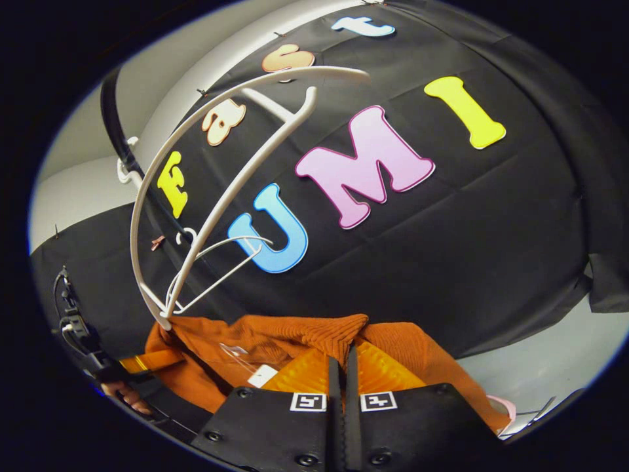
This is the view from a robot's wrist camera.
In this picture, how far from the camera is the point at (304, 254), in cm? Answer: 67.2 cm
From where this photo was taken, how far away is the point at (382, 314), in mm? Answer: 637 mm
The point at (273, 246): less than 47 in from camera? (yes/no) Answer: yes
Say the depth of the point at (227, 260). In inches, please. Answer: 33.2 in
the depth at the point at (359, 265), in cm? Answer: 61.3 cm
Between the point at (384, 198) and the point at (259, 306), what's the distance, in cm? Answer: 69.0 cm
